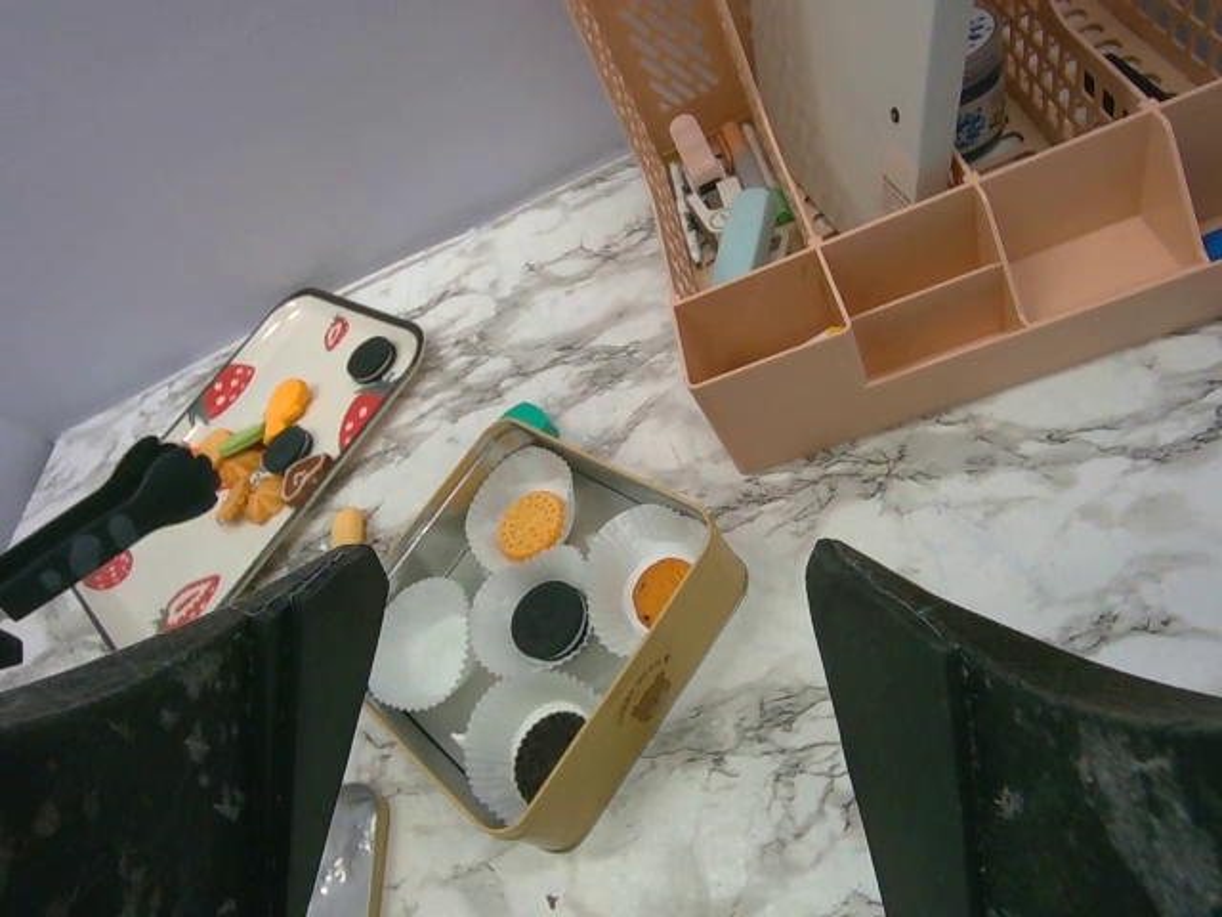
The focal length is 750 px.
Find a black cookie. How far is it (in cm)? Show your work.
Location: (554, 734)
Edges: (516, 787), (566, 712)
Size in pixels = sqrt((566 - 516)^2 + (787 - 712)^2) = 90 px
True size ≈ 4.5 cm
Distance = focal length * true size / size in pixels = 750 * 4.5 / 90 = 37.5 cm
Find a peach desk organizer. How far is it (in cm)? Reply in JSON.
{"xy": [1058, 256], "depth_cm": 39.5}
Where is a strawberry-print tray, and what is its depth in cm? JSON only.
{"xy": [180, 572], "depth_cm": 62.6}
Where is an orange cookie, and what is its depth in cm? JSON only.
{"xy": [531, 524], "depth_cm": 46.6}
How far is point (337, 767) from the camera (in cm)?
12.5
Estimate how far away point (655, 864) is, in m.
0.349
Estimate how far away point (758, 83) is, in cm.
55.6
